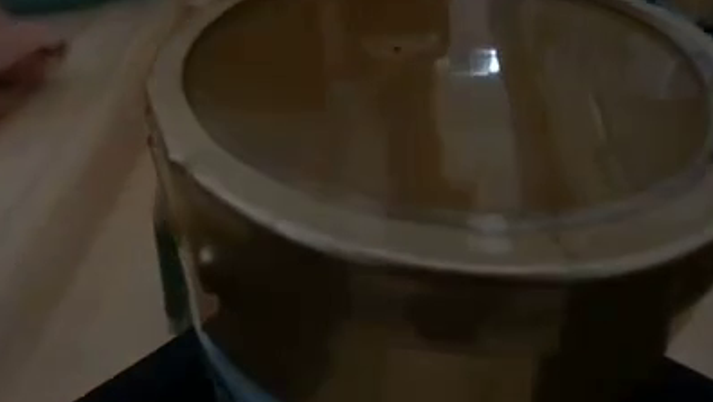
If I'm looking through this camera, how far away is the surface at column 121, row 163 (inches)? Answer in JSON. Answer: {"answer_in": 13.9}
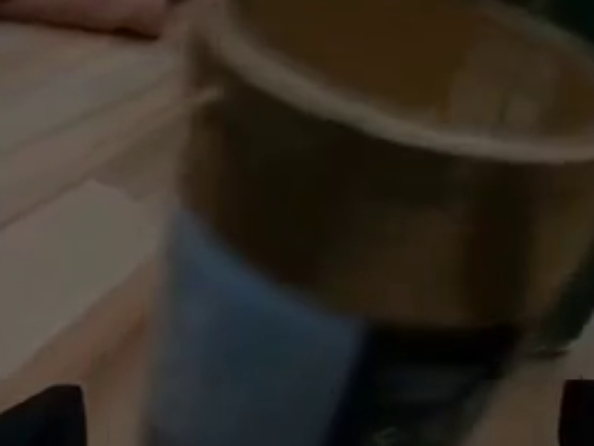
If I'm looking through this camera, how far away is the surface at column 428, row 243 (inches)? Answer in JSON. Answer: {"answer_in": 3.5}
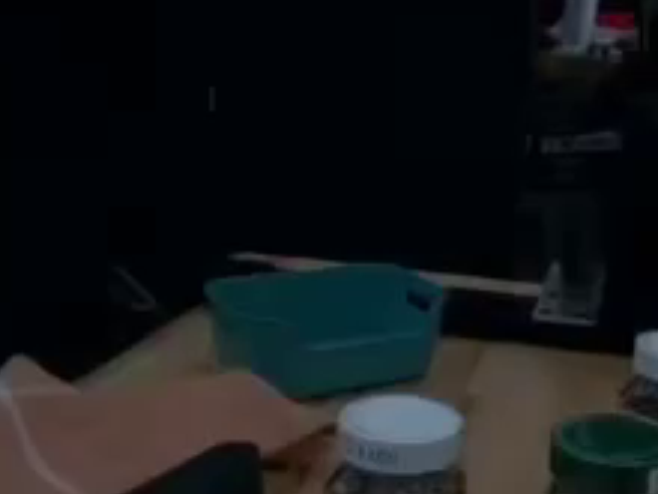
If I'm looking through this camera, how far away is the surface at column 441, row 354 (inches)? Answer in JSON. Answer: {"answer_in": 29.1}
